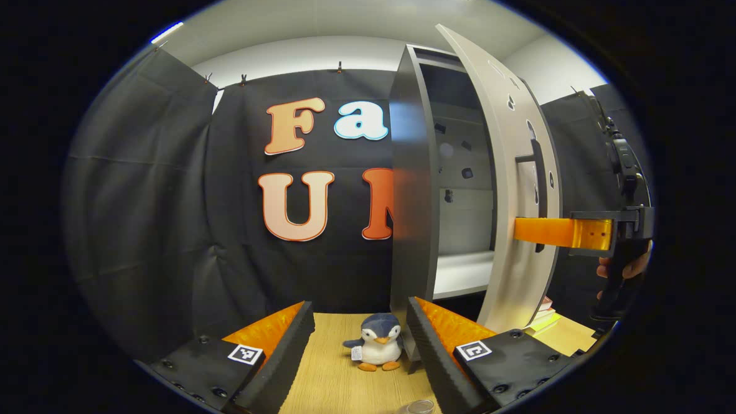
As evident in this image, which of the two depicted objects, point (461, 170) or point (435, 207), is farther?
point (461, 170)

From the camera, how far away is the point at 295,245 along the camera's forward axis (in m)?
0.743

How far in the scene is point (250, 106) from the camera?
2.411 feet

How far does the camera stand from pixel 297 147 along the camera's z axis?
76.1 centimetres

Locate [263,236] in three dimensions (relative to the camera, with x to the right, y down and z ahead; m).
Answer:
(-0.436, 0.139, 0.750)

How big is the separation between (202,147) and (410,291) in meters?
1.015

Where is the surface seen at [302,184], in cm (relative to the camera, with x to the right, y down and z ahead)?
(-25.3, -10.1, 75.4)

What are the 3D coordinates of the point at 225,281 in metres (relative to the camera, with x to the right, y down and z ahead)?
(-0.622, 0.363, 0.658)

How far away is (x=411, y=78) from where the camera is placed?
1.175 feet

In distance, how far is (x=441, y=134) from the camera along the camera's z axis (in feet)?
2.074

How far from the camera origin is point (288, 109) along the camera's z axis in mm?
766

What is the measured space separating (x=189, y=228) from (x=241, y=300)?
0.437m

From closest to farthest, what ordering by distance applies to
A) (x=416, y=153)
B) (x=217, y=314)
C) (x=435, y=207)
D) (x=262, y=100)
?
1. (x=435, y=207)
2. (x=416, y=153)
3. (x=217, y=314)
4. (x=262, y=100)

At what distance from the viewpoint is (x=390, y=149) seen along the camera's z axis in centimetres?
79.2

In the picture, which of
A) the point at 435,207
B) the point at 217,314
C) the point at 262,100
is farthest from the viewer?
the point at 262,100

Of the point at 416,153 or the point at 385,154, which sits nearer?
the point at 416,153

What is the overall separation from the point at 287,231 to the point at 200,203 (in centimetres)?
41.6

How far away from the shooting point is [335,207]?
75.1 cm

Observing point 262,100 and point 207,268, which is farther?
point 262,100

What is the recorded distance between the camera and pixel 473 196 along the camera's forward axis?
62.0 centimetres

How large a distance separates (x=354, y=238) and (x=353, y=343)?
0.435 meters

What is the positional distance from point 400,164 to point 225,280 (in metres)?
0.875

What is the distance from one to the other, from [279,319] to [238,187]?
830 millimetres
